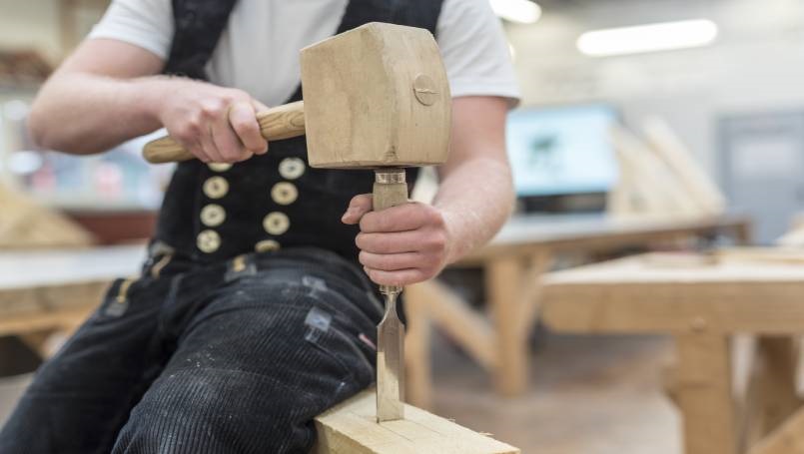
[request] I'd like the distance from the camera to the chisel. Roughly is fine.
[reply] ~1.5 m
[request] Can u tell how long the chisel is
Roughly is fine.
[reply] ~0.3 m
